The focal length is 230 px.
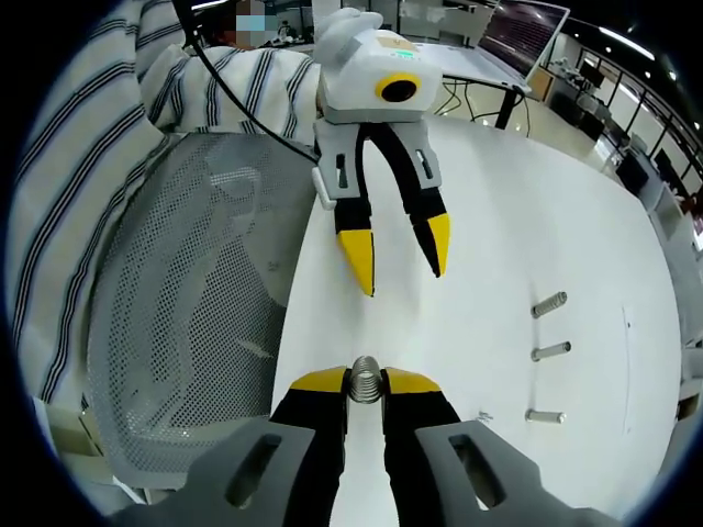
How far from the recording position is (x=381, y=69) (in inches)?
3.62

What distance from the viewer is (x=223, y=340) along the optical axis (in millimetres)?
196

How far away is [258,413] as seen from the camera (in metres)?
0.205

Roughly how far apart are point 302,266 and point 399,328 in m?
0.130

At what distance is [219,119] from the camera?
17.0 centimetres

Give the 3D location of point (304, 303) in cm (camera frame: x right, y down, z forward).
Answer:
(-6.1, 3.8, 24.6)

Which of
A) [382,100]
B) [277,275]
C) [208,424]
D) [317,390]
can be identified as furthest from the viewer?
[277,275]

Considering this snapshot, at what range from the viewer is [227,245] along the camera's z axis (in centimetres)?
22.3

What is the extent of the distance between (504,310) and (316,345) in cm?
21.6

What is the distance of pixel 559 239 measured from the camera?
0.276 meters

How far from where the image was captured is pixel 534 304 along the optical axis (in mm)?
233

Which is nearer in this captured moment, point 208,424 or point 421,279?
point 208,424

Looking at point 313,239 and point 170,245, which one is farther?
point 313,239

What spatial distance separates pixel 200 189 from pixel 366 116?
0.606 ft

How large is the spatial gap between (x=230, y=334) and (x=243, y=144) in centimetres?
22.6

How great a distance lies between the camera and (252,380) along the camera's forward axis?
212 mm

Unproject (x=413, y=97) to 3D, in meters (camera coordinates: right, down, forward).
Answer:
(0.034, -0.110, 0.117)

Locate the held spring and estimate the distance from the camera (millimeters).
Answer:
(365, 378), 104 millimeters
